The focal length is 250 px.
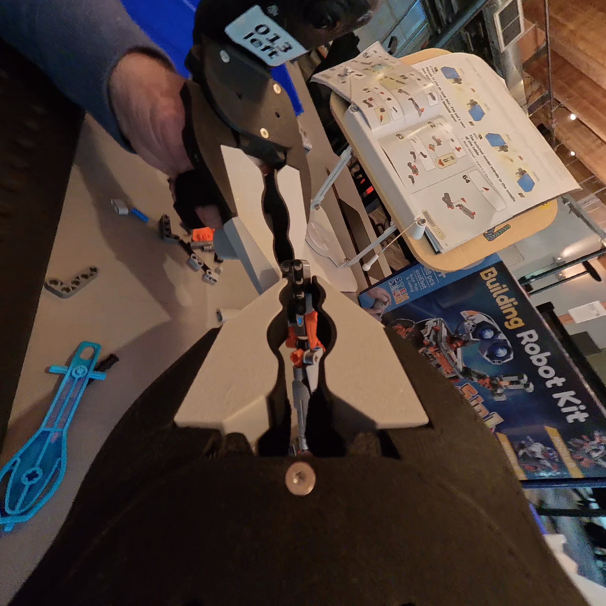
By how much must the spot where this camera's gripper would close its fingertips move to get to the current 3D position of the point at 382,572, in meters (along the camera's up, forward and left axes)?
(-0.056, -0.114, -0.012)

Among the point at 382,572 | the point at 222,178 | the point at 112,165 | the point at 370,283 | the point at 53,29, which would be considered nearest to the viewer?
the point at 382,572

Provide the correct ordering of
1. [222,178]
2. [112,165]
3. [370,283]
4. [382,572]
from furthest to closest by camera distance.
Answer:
1. [370,283]
2. [112,165]
3. [222,178]
4. [382,572]

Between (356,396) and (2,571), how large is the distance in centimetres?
19.4

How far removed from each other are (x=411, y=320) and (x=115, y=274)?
395 mm

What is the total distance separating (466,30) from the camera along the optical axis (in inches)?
191.07

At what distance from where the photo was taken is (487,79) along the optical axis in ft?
1.344

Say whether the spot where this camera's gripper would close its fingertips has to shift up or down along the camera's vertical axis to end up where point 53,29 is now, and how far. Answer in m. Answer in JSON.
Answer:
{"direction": "up", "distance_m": 0.169}

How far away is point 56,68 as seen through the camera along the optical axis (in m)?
0.184

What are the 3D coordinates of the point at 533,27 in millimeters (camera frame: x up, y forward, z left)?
(4360, 4030, -3649)

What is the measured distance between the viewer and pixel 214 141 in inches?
5.52

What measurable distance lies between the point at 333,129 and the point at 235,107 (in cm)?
271.8

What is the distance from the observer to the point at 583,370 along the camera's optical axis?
3.167 ft

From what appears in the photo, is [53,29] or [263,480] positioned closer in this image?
[263,480]

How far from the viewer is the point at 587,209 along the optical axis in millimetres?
4916

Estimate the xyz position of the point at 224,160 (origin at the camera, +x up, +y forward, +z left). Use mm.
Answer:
(80, 144, 44)

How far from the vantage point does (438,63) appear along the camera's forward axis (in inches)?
15.77

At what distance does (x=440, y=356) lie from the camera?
372 millimetres

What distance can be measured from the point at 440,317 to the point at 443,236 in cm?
12.3

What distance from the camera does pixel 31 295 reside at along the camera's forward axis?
0.163m

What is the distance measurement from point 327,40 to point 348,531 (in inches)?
8.20

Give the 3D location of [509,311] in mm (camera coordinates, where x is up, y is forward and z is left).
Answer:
(-11, 331, -269)

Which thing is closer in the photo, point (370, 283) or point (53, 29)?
point (53, 29)

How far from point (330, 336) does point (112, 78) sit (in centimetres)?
23.4

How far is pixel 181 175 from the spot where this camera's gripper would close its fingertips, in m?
0.099

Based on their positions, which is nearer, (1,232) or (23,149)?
(1,232)

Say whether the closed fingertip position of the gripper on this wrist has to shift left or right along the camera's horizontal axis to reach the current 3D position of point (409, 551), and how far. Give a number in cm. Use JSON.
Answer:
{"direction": "right", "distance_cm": 1.7}
